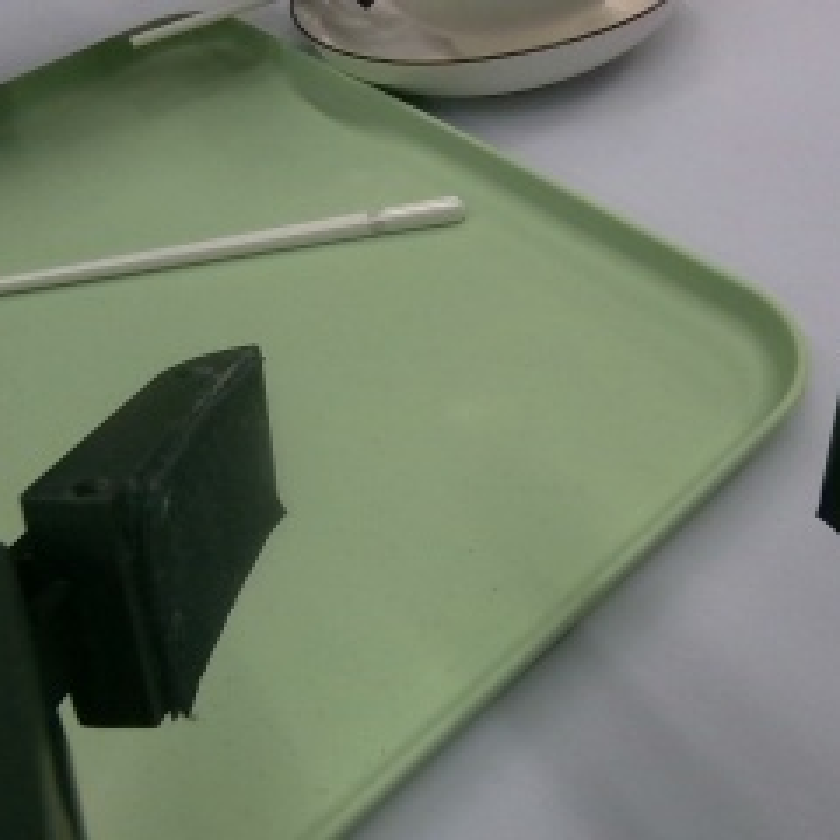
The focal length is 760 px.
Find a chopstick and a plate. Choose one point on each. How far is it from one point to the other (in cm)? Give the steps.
Chopstick: pixel (442, 211), depth ~ 26.5 cm
Plate: pixel (393, 61), depth ~ 29.4 cm
Offset in the image plane ~ 7.0 cm
Depth offset = 29.4 - 26.5 = 2.9 cm
Straight-line distance = sqrt(offset in the image plane**2 + depth offset**2) = sqrt(7.0**2 + 2.9**2) = 7.6 cm
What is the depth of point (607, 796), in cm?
14.8
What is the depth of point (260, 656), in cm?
17.3
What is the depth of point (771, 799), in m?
0.144
